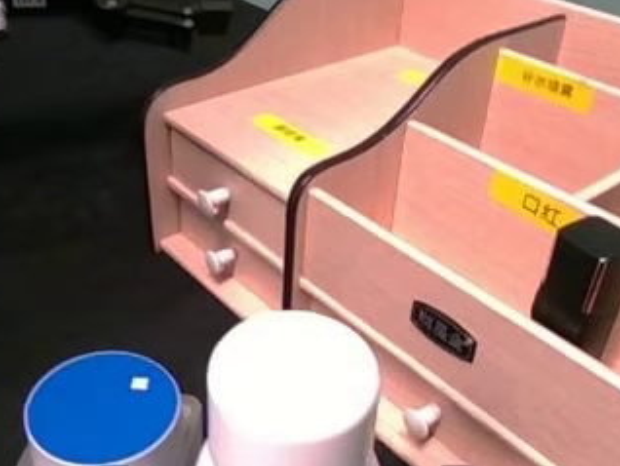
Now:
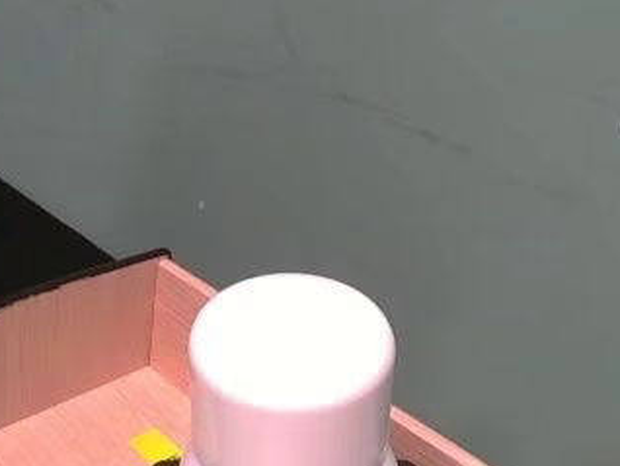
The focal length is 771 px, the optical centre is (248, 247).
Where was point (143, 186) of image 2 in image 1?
out of view
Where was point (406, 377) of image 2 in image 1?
hidden
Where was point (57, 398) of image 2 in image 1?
[343, 56]
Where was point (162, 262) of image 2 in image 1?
out of view
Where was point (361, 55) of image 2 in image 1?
out of view
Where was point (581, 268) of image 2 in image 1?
out of view
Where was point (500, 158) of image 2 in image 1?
out of view
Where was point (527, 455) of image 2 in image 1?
out of view
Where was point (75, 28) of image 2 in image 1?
out of view
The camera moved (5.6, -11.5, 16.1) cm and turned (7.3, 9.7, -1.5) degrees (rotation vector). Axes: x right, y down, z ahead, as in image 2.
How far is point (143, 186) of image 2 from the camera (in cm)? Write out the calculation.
Match in image 1: out of view, so can't triangulate
Estimated depth ≈ 55.8 cm
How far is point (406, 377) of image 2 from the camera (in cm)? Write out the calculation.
Match in image 1: hidden, so can't triangulate
Estimated depth ≈ 42.4 cm
